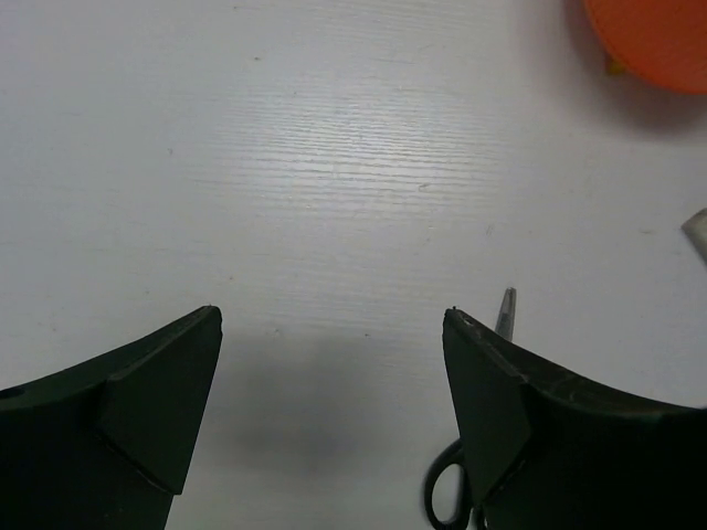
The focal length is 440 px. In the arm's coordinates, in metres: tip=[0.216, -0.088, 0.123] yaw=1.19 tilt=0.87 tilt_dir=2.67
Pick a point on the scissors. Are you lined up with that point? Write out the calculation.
Scissors: pixel (450, 457)
Spot straight below the gripper: (318, 293)
Offset right in the picture ≈ 0.081 m
Offset up in the picture ≈ -0.103 m
Picture right, in the arm's axes = (cos(yaw), sin(yaw)) = (cos(1.19), sin(1.19)) = (0.372, 0.928)
Picture up, in the arm's axes = (-sin(yaw), cos(yaw)) = (-0.928, 0.372)
Move = offset right × picture right + offset up × picture up = 0.081 × (0.372, 0.928) + (-0.103) × (-0.928, 0.372) = (0.126, 0.037) m
Goal = tip + move = (0.216, -0.088) + (0.126, 0.037) = (0.342, -0.051) m
Distance to move = √(0.126² + 0.037²) = 0.131 m
Lined up (within 0.02 m)? 0.131 ≥ 0.02, so no
